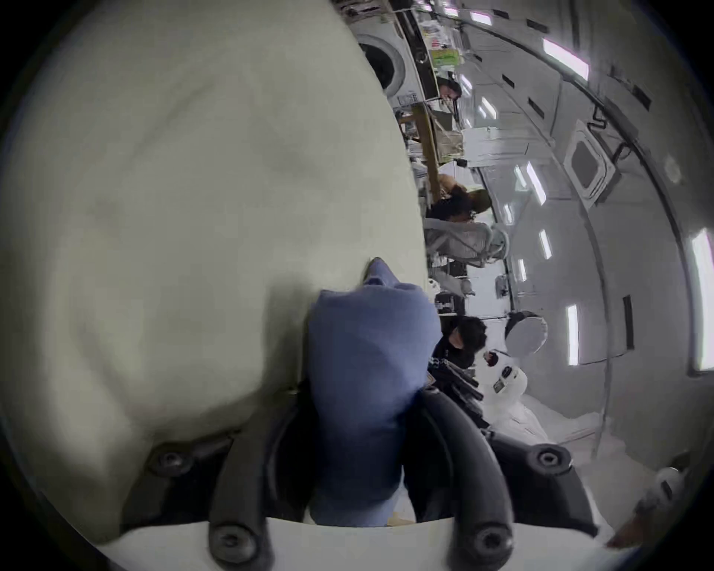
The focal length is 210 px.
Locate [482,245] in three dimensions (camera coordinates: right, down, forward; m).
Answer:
(0.843, -0.274, 1.249)

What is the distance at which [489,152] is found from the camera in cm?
479.7

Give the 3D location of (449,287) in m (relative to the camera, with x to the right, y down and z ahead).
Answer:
(1.008, 0.018, 2.184)

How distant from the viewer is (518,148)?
4325mm

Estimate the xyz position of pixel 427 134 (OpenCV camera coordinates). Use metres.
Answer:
(0.446, -0.960, 1.070)

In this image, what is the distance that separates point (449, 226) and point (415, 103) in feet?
2.736

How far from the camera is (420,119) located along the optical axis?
3.273 feet

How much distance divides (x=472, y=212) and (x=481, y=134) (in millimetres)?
5695

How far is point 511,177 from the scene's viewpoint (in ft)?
15.768

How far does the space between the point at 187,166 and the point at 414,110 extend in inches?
56.96

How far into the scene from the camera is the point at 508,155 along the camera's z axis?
15.282 ft

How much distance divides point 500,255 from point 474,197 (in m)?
0.585

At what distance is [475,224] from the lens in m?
1.268

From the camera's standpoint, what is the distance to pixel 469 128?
5010 mm

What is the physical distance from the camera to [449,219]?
160.2cm

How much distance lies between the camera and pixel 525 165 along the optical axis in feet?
15.461

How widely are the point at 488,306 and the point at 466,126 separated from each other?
5823mm
